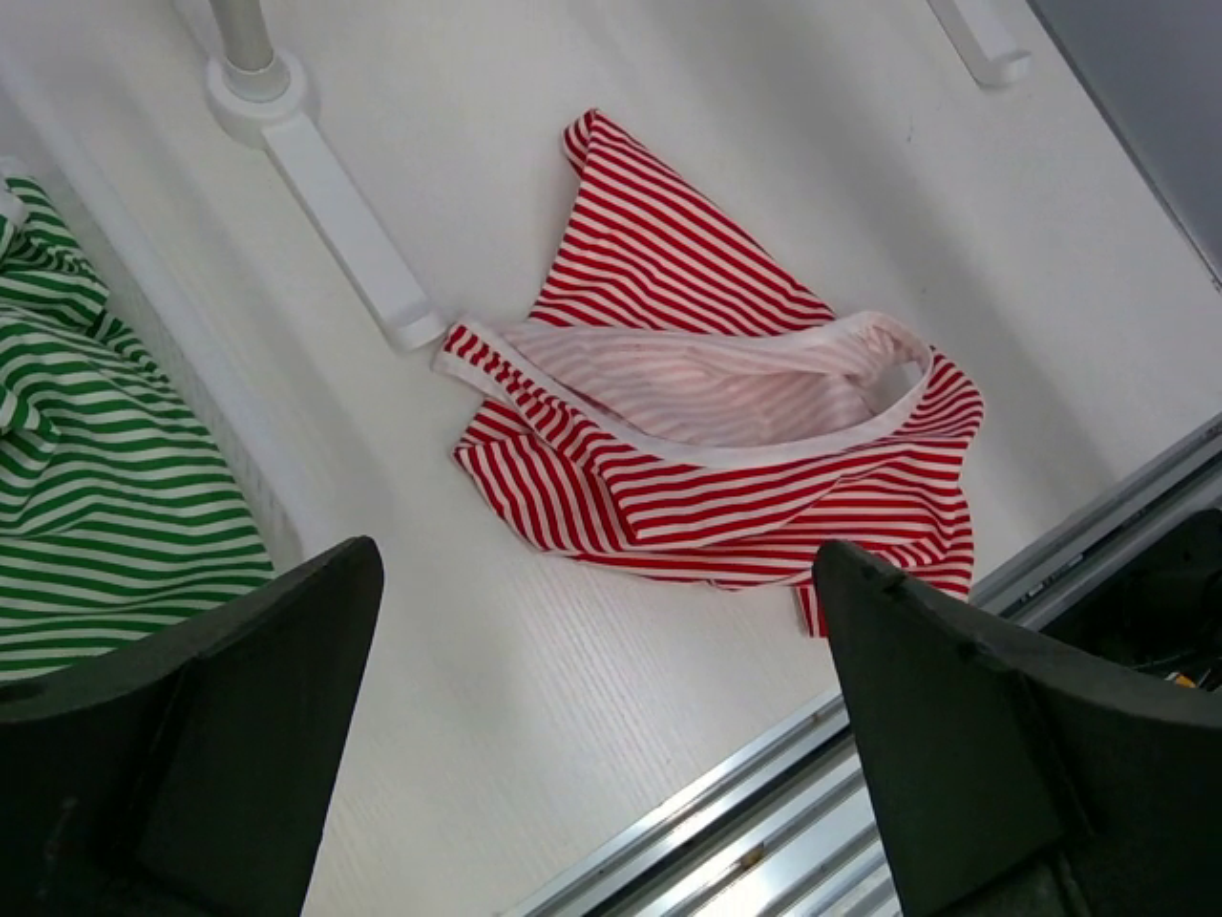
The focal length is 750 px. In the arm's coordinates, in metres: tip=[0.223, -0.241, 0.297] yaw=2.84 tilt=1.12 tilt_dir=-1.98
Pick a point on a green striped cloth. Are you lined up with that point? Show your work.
Green striped cloth: pixel (128, 535)
Spot straight below the gripper: (502, 617)
Gap right in the picture ≈ -0.181 m
Gap up in the picture ≈ 0.033 m
Picture right, in the arm's axes = (cos(yaw), sin(yaw)) = (cos(2.84), sin(2.84)) = (-0.955, 0.297)
Picture up, in the arm's axes = (-sin(yaw), cos(yaw)) = (-0.297, -0.955)
Move = gap right × picture right + gap up × picture up = -0.181 × (-0.955, 0.297) + 0.033 × (-0.297, -0.955) = (0.163, -0.085) m
New position = tip + move = (0.223, -0.241) + (0.163, -0.085) = (0.386, -0.326) m
Length of the move = √(0.163² + (-0.085)²) = 0.184 m
Lined up (within 0.02 m)? 0.184 ≥ 0.02, so no
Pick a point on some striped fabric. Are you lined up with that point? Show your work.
Striped fabric: pixel (684, 425)
Spot straight below the gripper: (502, 617)
Gap right in the picture ≈ 0.095 m
Gap up in the picture ≈ 0.107 m
Picture right, in the arm's axes = (cos(yaw), sin(yaw)) = (cos(2.84), sin(2.84)) = (-0.955, 0.297)
Picture up, in the arm's axes = (-sin(yaw), cos(yaw)) = (-0.297, -0.955)
Move = gap right × picture right + gap up × picture up = 0.095 × (-0.955, 0.297) + 0.107 × (-0.297, -0.955) = (-0.123, -0.074) m
New position = tip + move = (0.223, -0.241) + (-0.123, -0.074) = (0.100, -0.315) m
Length of the move = √((-0.123)² + (-0.074)²) = 0.144 m
Lined up (within 0.02 m)? 0.144 ≥ 0.02, so no
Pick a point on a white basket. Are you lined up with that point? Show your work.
White basket: pixel (146, 297)
Spot straight below the gripper: (502, 617)
Gap right in the picture ≈ -0.206 m
Gap up in the picture ≈ 0.171 m
Picture right, in the arm's axes = (cos(yaw), sin(yaw)) = (cos(2.84), sin(2.84)) = (-0.955, 0.297)
Picture up, in the arm's axes = (-sin(yaw), cos(yaw)) = (-0.297, -0.955)
Move = gap right × picture right + gap up × picture up = -0.206 × (-0.955, 0.297) + 0.171 × (-0.297, -0.955) = (0.146, -0.224) m
New position = tip + move = (0.223, -0.241) + (0.146, -0.224) = (0.369, -0.465) m
Length of the move = √(0.146² + (-0.224)²) = 0.267 m
Lined up (within 0.02 m)? 0.267 ≥ 0.02, so no
